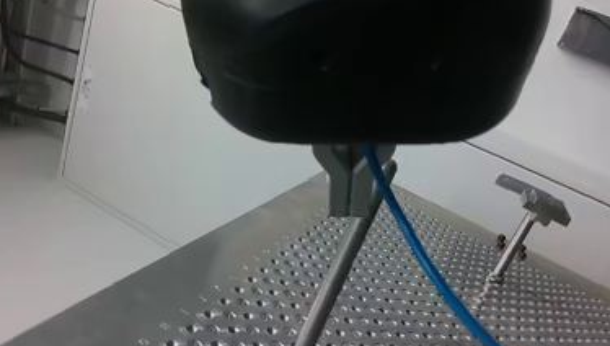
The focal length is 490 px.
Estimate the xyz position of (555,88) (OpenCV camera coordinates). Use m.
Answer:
(0.638, -0.214, 1.262)

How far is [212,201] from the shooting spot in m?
1.47

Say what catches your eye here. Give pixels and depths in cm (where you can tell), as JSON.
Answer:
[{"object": "blue cable", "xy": [418, 253]}, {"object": "upright post", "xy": [331, 286], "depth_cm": 28.1}]

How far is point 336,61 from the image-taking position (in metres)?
0.08

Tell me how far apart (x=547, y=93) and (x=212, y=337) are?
121.1 cm

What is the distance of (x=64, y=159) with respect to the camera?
5.477 feet

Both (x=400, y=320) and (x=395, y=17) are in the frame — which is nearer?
(x=395, y=17)

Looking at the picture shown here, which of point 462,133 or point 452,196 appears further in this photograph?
point 452,196

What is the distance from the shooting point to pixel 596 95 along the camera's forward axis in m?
1.23

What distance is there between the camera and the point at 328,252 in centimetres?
47.9

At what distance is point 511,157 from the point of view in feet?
3.66

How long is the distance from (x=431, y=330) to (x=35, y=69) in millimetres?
1872

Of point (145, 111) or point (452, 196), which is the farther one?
point (145, 111)

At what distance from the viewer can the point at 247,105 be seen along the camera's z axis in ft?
0.29

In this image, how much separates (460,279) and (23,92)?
1.87 metres

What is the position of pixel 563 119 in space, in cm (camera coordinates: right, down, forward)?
(66.5, -13.6, 127.2)

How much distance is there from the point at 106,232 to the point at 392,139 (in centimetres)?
157.9

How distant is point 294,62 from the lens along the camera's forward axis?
80 mm
